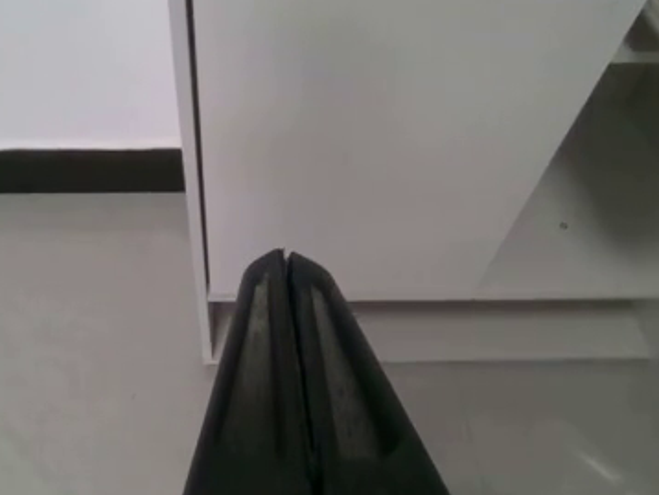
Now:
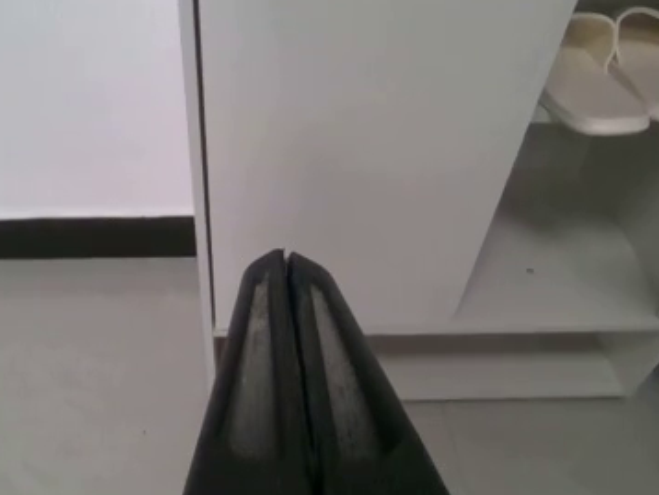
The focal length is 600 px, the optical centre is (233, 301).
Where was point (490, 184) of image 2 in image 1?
[541, 148]
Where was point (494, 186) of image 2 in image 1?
[545, 150]
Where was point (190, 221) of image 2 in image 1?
[182, 155]
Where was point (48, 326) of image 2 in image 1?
[27, 274]
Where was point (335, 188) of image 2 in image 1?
[354, 151]
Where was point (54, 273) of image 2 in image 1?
[32, 211]
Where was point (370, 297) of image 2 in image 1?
[386, 266]
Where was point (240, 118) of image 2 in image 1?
[240, 68]
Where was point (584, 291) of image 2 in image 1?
[624, 254]
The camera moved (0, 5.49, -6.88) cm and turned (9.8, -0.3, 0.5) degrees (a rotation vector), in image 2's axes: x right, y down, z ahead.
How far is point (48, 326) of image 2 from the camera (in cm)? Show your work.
Match in image 1: (27, 274)
Lens distortion: small
Corrected for the turn = (27, 274) rotated by (-9.8, 0.3, -0.5) degrees = (29, 379)
Shift in y = 379 − 326 = 53 px
Pixels from centre = 379 − 301 = 78 px
Depth = (focal length × move down − pixels from centre × move ahead) ÷ shift = (600 × 5.49 − 78 × (-6.88)) ÷ 53 = (3294 − (-536.64)) ÷ 53 = 3830.64 ÷ 53 = 72.3 cm
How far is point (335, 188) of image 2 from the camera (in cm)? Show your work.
Match in image 1: (354, 151)
Lens distortion: small
Corrected for the turn = (354, 151) rotated by (-9.8, 0.3, -0.5) degrees = (353, 255)
Shift in y = 255 − 188 = 67 px
Pixels from centre = 255 − 301 = -46 px
Depth = (focal length × move down − pixels from centre × move ahead) ÷ shift = (600 × 5.49 − (-46) × (-6.88)) ÷ 67 = (3294 − 316.48) ÷ 67 = 2977.52 ÷ 67 = 44.4 cm
